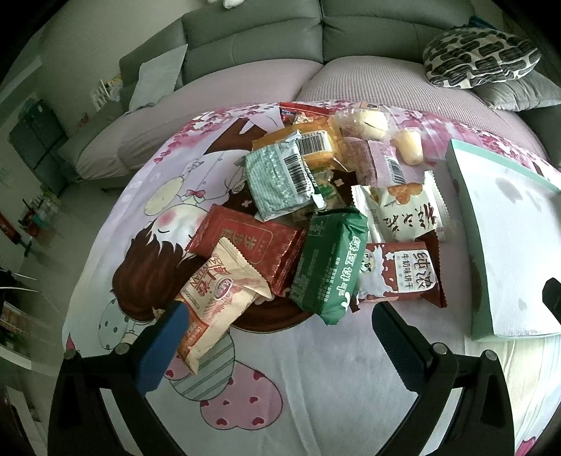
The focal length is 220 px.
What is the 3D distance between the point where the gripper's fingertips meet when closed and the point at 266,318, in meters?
0.04

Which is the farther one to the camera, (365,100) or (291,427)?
(365,100)

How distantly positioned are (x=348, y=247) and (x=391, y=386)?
0.11m

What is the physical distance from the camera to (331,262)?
133 millimetres

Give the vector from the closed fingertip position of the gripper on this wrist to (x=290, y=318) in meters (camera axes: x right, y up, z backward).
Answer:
(0.009, -0.025, -0.029)

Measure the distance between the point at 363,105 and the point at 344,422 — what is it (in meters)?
0.33

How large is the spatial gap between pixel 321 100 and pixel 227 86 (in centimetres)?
39.3

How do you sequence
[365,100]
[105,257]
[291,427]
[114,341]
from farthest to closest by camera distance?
[365,100]
[105,257]
[114,341]
[291,427]

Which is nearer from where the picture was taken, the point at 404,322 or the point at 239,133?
the point at 404,322

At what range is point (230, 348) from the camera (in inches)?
6.07

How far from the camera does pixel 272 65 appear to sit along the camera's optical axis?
62.0 cm

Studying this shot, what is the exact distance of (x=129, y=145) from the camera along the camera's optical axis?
652 millimetres

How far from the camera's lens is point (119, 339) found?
0.16 metres

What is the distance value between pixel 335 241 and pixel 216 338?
112 millimetres

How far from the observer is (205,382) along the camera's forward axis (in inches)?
5.54

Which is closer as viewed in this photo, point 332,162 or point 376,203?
point 376,203

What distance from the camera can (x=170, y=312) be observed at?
8.8 centimetres

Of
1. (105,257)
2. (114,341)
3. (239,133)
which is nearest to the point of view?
(114,341)

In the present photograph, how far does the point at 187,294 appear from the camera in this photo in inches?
5.88

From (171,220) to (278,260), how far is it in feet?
0.48

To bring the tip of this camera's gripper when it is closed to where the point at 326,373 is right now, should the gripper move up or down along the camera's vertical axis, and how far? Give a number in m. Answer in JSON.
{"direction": "down", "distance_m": 0.060}

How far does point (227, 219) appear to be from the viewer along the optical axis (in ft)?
0.70

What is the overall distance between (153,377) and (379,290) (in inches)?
5.58

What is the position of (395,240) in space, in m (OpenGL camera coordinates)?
(0.097, 0.001, -0.163)

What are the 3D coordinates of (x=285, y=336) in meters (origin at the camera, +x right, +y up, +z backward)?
(0.005, -0.072, -0.153)

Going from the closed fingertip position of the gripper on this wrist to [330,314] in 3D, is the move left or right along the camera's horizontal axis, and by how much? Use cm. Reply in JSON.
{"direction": "right", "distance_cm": 3.3}

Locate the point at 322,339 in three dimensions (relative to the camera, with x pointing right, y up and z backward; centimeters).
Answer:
(3.2, -7.3, -14.6)
